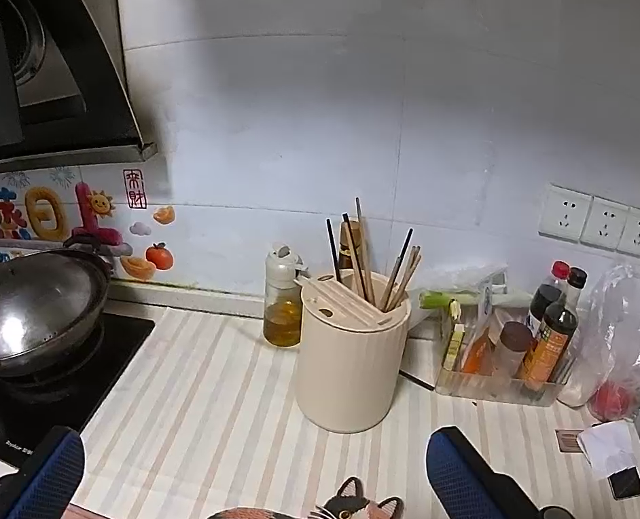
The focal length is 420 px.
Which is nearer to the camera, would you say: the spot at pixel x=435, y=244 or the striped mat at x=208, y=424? Should be the striped mat at x=208, y=424.
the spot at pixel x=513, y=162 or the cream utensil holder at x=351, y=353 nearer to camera Going with the cream utensil holder at x=351, y=353.
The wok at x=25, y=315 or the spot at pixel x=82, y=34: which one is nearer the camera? The spot at pixel x=82, y=34 is closer.
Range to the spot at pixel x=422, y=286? Approximately 72.1 cm.
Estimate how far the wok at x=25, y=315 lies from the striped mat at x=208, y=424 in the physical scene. Straight line: 34.9 cm.
